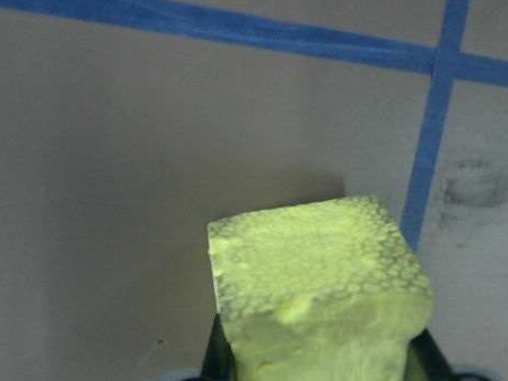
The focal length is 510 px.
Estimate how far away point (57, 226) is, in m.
0.16
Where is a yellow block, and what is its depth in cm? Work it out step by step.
Pixel: (324, 296)
Endpoints: (224, 331), (432, 300)
Size in pixels = √((432 - 224)² + (331 - 300)²) = 210 px
Real size ≈ 5.4 cm
Depth = focal length × real size / size in pixels = 510 × 5.4 / 210 = 13.1 cm
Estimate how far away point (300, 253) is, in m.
0.15
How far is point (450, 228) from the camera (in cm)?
20.6
